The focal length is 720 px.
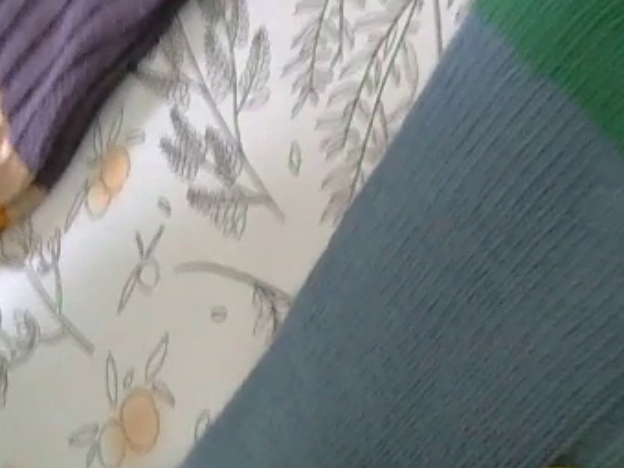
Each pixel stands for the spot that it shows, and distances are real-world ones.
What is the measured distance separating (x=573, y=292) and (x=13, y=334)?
0.146 metres

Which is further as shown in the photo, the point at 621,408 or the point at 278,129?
the point at 278,129

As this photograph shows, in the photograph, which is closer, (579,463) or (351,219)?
(579,463)

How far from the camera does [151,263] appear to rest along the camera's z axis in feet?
0.526

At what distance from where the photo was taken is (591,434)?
3.40 inches

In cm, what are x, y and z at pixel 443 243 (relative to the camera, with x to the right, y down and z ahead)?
(1.9, 0.1, 10.3)

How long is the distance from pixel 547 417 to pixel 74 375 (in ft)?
0.381

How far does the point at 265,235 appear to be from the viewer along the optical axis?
0.461 feet

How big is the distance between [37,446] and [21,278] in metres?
0.043

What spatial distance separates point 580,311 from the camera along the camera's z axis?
0.293ft

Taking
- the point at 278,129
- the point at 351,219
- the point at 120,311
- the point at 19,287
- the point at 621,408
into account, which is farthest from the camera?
the point at 19,287

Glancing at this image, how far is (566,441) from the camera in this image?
88 mm

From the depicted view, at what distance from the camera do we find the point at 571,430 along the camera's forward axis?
0.289 feet

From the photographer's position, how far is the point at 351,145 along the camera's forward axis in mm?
131

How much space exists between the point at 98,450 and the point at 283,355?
60mm

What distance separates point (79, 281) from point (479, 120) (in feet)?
0.365

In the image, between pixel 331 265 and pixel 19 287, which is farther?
pixel 19 287

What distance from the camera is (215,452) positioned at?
0.135 m

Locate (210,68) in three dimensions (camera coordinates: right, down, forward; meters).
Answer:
(-0.022, -0.036, 0.160)

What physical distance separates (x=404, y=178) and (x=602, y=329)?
0.038 m

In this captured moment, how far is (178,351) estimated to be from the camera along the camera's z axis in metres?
0.150

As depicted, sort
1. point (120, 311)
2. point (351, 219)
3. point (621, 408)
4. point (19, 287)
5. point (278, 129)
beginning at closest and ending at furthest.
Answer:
point (621, 408) → point (351, 219) → point (278, 129) → point (120, 311) → point (19, 287)

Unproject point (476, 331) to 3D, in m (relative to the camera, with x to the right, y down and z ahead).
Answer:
(0.023, 0.014, 0.098)
